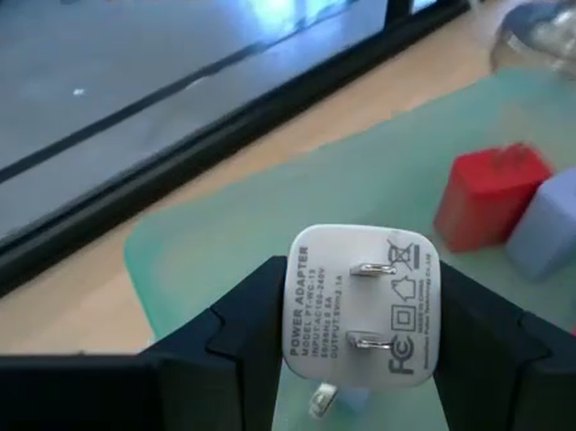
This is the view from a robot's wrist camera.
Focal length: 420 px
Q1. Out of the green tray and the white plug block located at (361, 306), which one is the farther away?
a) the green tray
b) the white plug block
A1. a

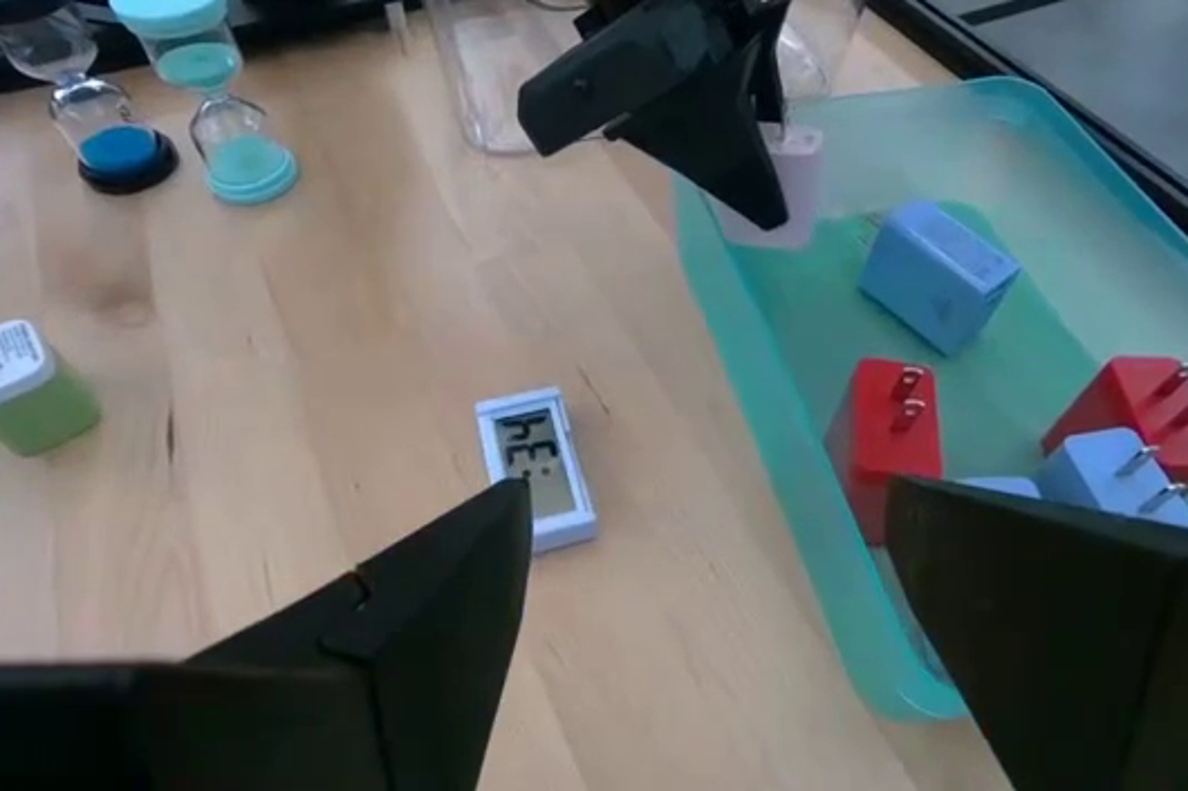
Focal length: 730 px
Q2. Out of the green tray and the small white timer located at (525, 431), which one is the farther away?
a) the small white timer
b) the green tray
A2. b

